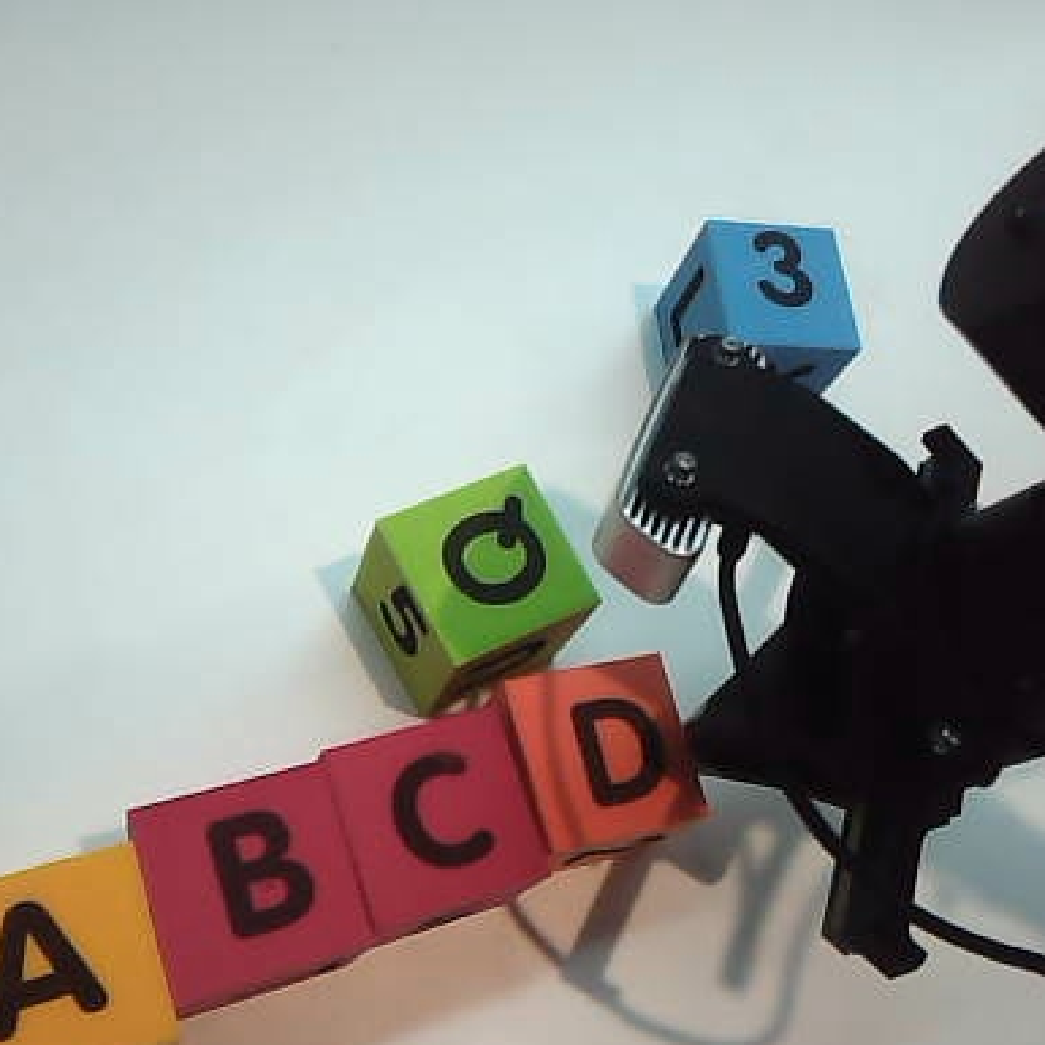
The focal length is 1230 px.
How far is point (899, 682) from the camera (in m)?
0.294
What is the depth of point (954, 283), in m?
0.237
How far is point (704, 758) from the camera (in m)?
0.365
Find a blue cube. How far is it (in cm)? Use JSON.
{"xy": [755, 283], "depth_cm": 42.6}
